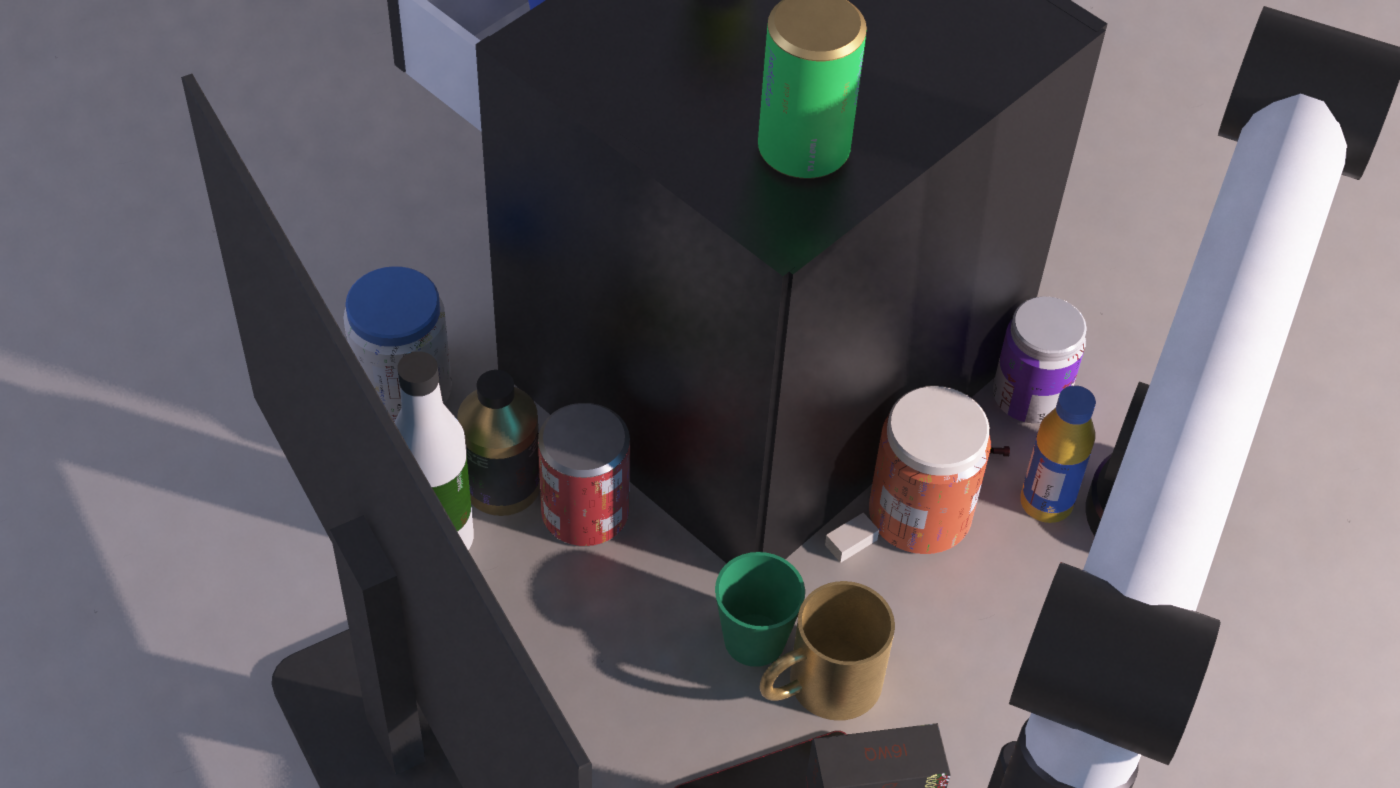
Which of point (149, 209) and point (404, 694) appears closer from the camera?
point (404, 694)

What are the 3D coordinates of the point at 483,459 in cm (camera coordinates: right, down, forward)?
(-17.7, 5.3, 168.9)

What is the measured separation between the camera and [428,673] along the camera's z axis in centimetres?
143.4

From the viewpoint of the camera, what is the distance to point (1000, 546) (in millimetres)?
1751

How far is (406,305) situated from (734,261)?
39.4 cm

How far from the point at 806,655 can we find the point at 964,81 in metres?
0.452

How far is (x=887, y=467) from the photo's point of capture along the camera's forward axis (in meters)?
1.678

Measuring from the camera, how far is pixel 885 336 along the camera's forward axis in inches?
63.05

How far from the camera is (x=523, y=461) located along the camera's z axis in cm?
170.2

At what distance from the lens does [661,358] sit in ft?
5.259

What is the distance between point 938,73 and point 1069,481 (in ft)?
1.267

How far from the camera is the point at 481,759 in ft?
4.505

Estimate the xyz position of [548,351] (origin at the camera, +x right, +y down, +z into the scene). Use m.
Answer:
(-0.128, -0.036, 1.745)

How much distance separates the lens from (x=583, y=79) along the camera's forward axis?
4.959 feet

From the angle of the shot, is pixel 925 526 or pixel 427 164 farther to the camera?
pixel 427 164

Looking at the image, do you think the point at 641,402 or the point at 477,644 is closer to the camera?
the point at 477,644

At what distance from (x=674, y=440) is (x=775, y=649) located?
0.186 metres
